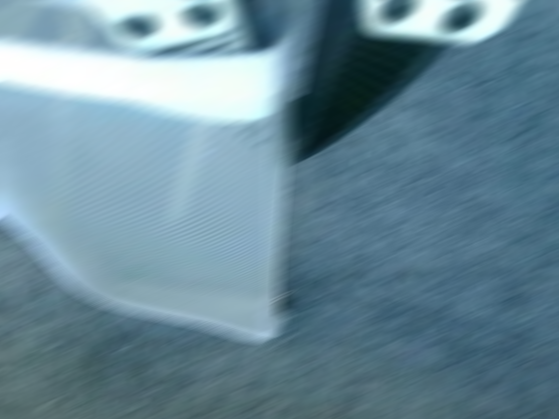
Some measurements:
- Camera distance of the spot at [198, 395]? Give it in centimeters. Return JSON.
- {"value_cm": 28.3}
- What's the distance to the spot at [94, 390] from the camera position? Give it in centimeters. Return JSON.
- {"value_cm": 28.7}
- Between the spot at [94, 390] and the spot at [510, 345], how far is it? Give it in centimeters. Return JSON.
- {"value_cm": 29.1}
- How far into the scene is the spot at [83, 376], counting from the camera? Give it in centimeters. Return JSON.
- {"value_cm": 28.6}
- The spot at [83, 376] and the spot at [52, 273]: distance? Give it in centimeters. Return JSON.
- {"value_cm": 7.7}
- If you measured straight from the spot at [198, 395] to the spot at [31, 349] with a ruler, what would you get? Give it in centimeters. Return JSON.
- {"value_cm": 12.4}
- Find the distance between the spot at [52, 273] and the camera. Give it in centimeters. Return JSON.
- {"value_cm": 28.1}
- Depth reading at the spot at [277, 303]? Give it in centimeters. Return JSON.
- {"value_cm": 27.6}
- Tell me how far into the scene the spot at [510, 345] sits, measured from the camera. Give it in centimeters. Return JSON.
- {"value_cm": 27.2}
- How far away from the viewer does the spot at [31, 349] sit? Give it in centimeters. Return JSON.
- {"value_cm": 28.6}
